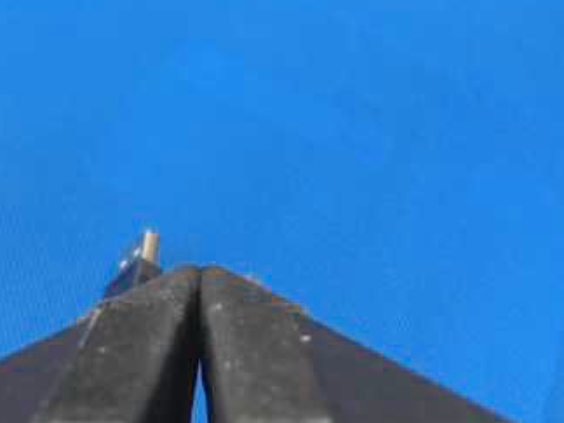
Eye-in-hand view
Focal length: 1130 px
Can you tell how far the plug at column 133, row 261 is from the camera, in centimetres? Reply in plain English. From the lens, the plug at column 133, row 261 is about 28.5 cm away.
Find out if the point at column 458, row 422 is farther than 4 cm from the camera Yep.
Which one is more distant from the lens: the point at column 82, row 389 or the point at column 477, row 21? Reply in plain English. When the point at column 82, row 389 and the point at column 477, row 21 are compared by camera distance, the farther is the point at column 477, row 21.
